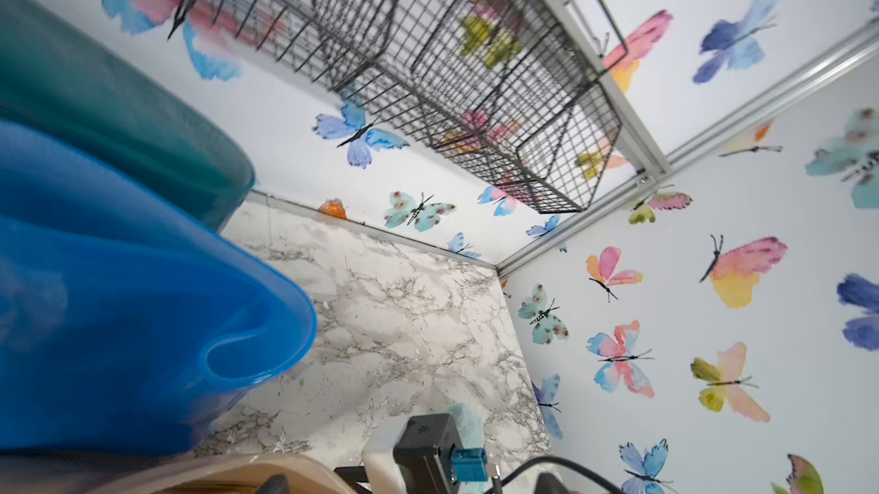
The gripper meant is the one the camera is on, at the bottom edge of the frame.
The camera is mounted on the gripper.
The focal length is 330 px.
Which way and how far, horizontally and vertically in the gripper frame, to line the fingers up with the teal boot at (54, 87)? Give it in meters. 0.136 to the left / 0.098 up
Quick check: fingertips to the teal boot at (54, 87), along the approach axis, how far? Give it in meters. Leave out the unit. 0.088
